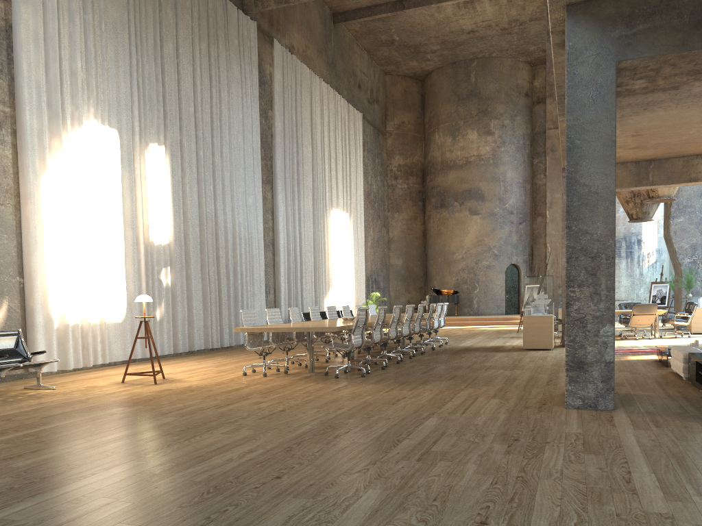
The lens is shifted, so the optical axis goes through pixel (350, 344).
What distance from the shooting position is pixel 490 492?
11.3 ft

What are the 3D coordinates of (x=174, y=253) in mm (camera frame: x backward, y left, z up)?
(-12894, 3778, 1956)

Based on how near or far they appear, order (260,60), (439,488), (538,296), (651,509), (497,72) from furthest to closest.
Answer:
(497,72) → (538,296) → (260,60) → (439,488) → (651,509)

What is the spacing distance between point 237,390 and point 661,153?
9.55m

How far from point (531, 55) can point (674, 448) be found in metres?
26.1

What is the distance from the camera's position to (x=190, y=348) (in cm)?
1355

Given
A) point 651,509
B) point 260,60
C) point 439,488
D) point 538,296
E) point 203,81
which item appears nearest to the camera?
point 651,509

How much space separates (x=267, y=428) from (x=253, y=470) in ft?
4.47

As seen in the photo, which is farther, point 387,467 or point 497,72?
point 497,72

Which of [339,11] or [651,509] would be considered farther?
[339,11]

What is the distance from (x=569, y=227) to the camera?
5.82m

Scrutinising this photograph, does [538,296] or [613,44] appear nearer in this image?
[613,44]

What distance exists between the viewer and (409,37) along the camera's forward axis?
78.7 ft

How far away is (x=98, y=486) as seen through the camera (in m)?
3.74

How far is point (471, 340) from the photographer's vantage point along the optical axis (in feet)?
52.9

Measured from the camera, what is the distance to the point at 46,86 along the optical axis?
32.5ft

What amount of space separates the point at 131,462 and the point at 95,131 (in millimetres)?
8490

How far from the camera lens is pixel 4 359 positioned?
8036 millimetres

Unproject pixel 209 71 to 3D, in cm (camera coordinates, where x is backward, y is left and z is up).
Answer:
(-1424, 335, 645)

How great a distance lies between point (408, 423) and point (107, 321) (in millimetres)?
7690

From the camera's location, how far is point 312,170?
19.8 meters

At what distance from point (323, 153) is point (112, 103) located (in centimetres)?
1034

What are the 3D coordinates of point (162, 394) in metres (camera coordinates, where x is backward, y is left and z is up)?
(-7.55, 2.36, -0.63)
